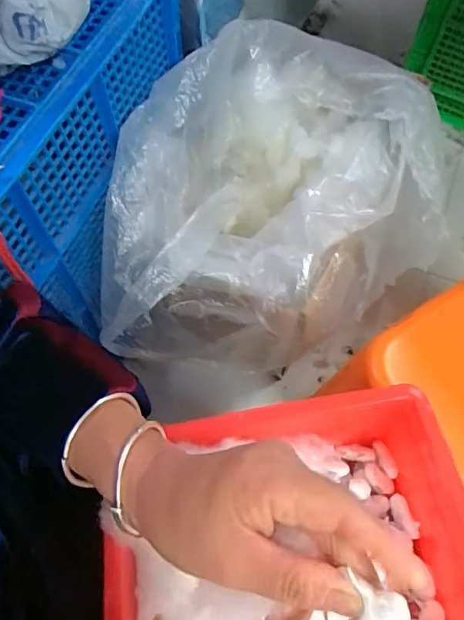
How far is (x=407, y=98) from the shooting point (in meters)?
0.71

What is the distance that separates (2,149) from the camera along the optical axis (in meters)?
0.48

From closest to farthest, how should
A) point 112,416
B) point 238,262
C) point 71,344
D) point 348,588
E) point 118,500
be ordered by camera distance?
1. point 348,588
2. point 118,500
3. point 112,416
4. point 71,344
5. point 238,262

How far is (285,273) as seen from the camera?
2.124 feet

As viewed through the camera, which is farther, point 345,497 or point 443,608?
point 443,608

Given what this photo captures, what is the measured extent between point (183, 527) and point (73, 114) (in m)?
0.47

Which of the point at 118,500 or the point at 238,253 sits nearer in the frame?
the point at 118,500

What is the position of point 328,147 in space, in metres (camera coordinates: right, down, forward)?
(0.144, -0.251, 0.756)

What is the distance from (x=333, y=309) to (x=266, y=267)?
0.419 feet

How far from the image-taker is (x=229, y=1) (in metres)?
0.81

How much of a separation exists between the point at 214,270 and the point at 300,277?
0.12 m

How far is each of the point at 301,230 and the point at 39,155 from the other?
0.33m

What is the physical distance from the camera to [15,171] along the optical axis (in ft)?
1.53

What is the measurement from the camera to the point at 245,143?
0.76 metres

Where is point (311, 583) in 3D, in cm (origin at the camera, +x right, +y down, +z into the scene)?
(3.4, 12.1, 22.5)

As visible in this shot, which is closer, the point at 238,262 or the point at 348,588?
the point at 348,588

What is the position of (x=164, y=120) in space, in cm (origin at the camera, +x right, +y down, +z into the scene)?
(-8.8, -24.4, 62.3)

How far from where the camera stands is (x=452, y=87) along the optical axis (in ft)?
3.67

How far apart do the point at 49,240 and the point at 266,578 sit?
1.509ft

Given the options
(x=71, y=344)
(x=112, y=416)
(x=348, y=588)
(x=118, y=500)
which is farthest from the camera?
(x=71, y=344)

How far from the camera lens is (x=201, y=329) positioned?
2.168ft

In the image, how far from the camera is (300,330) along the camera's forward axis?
67.8cm

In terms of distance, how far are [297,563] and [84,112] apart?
51.8 cm
